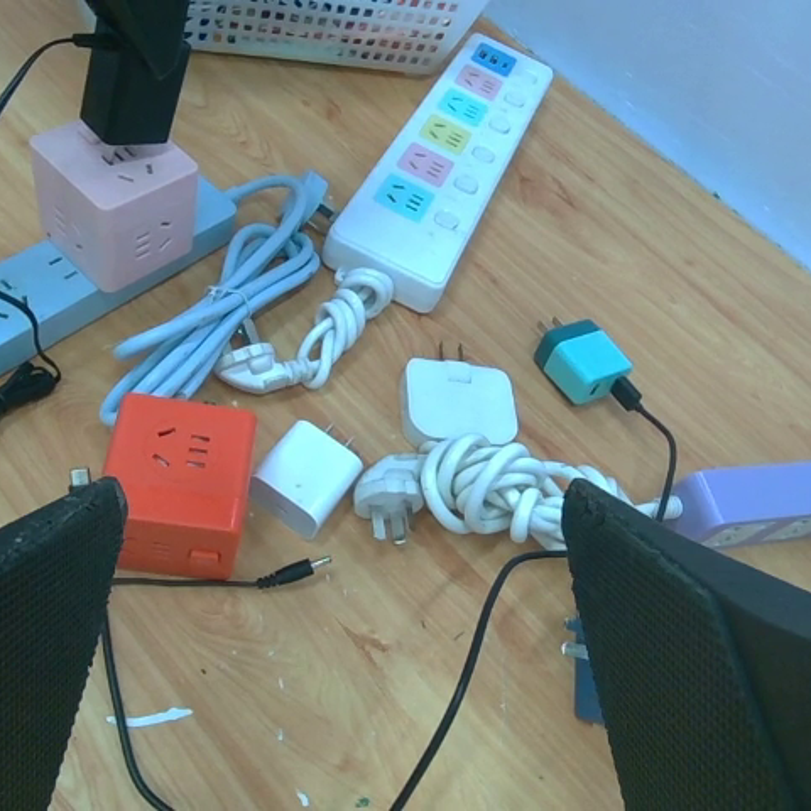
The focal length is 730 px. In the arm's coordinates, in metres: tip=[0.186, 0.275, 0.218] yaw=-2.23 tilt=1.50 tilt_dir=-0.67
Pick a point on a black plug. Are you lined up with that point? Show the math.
Black plug: pixel (130, 81)
Where the gripper would land if it went straight down: (238, 722)
Gap right in the picture: about -0.088 m
Gap up in the picture: about 0.229 m
Picture right, in the arm's axes = (cos(yaw), sin(yaw)) = (cos(-2.23), sin(-2.23)) = (-0.612, -0.790)
Picture up, in the arm's axes = (-sin(yaw), cos(yaw)) = (0.790, -0.612)
Move = gap right * picture right + gap up * picture up = -0.088 * (-0.612, -0.790) + 0.229 * (0.790, -0.612) = (0.235, -0.071) m
Target = tip + move = (0.186, 0.275) + (0.235, -0.071) = (0.421, 0.204) m
Distance to move = sqrt(0.235^2 + (-0.071)^2) = 0.245 m
Lined up (within 0.02 m)? 0.245 >= 0.02, so no
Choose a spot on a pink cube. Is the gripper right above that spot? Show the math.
Pink cube: pixel (112, 206)
Where the gripper would land if it went straight down: (238, 722)
Gap right in the picture: about -0.090 m
Gap up in the picture: about 0.197 m
Picture right, in the arm's axes = (cos(yaw), sin(yaw)) = (cos(-2.23), sin(-2.23)) = (-0.612, -0.790)
Picture up, in the arm's axes = (-sin(yaw), cos(yaw)) = (0.790, -0.612)
Move = gap right * picture right + gap up * picture up = -0.090 * (-0.612, -0.790) + 0.197 * (0.790, -0.612) = (0.211, -0.049) m
Target = tip + move = (0.186, 0.275) + (0.211, -0.049) = (0.397, 0.226) m
Distance to move = sqrt(0.211^2 + (-0.049)^2) = 0.217 m
Lined up (within 0.02 m)? 0.217 >= 0.02, so no
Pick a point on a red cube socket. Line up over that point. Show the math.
Red cube socket: pixel (176, 480)
Where the gripper would land if it went straight down: (238, 722)
Gap right in the picture: about -0.040 m
Gap up in the picture: about 0.076 m
Picture right, in the arm's axes = (cos(yaw), sin(yaw)) = (cos(-2.23), sin(-2.23)) = (-0.612, -0.790)
Picture up, in the arm's axes = (-sin(yaw), cos(yaw)) = (0.790, -0.612)
Move = gap right * picture right + gap up * picture up = -0.040 * (-0.612, -0.790) + 0.076 * (0.790, -0.612) = (0.085, -0.015) m
Target = tip + move = (0.186, 0.275) + (0.085, -0.015) = (0.271, 0.260) m
Distance to move = sqrt(0.085^2 + (-0.015)^2) = 0.086 m
Lined up before moving (within 0.02 m)? 0.086 >= 0.02, so no
